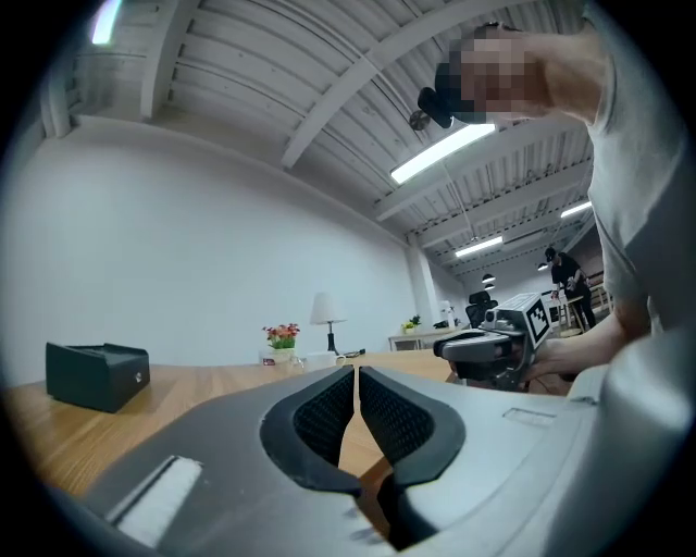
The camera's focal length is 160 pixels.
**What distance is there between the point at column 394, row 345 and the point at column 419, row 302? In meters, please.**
1.250 meters.

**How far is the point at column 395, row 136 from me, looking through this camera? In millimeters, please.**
1563 millimeters.

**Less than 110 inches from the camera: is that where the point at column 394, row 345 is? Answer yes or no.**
Yes.

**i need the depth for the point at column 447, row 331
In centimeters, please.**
168.8 centimeters.

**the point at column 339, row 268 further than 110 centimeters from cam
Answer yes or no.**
Yes.

